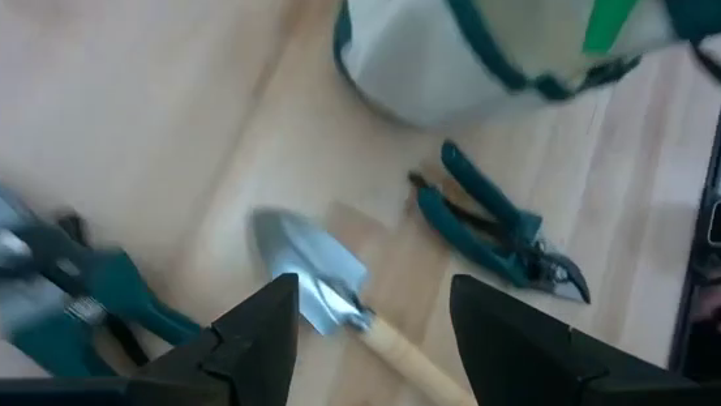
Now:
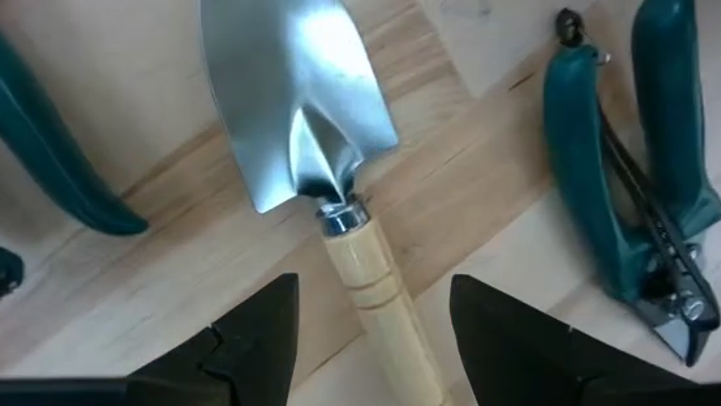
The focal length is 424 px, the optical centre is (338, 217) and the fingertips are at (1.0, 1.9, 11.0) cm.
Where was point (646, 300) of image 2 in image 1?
[534, 281]
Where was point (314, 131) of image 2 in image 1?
[330, 286]
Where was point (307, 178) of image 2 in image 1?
[340, 312]
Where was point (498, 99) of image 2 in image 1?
[404, 224]
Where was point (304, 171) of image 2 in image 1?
[337, 309]
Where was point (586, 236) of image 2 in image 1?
[483, 265]
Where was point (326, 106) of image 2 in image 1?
[330, 272]
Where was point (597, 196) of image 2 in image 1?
[475, 245]
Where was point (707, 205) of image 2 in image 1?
[527, 221]
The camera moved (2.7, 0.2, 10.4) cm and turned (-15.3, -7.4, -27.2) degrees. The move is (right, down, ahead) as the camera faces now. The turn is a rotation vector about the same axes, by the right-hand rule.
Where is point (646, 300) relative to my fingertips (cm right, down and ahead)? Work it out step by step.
In image 1: (534, 281)
Lens distortion: small
With the camera's turn undone = (534, 281) rotated by (15.3, 7.4, 27.2) degrees = (568, 270)
Parallax in x = 568 − 646 = -78 px
Pixels from centre = 568 − 338 = 230 px
Depth = (focal length × move right − pixels from centre × move ahead) / parallax = (424 × 2.7 − 230 × 10.4) / (-78) = (1144.8 − 2392) / (-78) = -1247.2 / (-78) = 16.0 cm
Right of the camera ≈ 11.8 cm
Down from the camera ≈ 3.2 cm
Offset = (right, down, depth) − fingertips = (11.8, 3.2, 16.0) − (1.0, 1.9, 11.0) = (10.8, 1.3, 5.0) cm
Between the fingers? no
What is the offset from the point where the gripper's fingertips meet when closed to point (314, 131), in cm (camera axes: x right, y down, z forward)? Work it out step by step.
In image 1: (330, 286)
Lens distortion: small
With the camera's turn undone = (330, 286) rotated by (15.3, 7.4, 27.2) degrees = (379, 178)
Parallax in x = 379 − 314 = 65 px
Pixels from centre = 379 − 338 = 41 px
Depth = (focal length × move right − pixels from centre × move ahead) / parallax = (424 × 2.7 − 41 × 10.4) / 65 = (1144.8 − 426.4) / 65 = 718.4 / 65 = 11.1 cm
Right of the camera = (x − centre x) × depth / focal length = (314 − 338) × 11.1 / 424 = -0.6 cm
Down from the camera = (y − centre y) × depth / focal length = (131 − 217) × 11.1 / 424 = -2.3 cm
Offset = (right, down, depth) − fingertips = (-0.6, -2.3, 11.1) − (1.0, 1.9, 11.0) = (-1.6, -4.2, 0.1) cm
Between the fingers? no
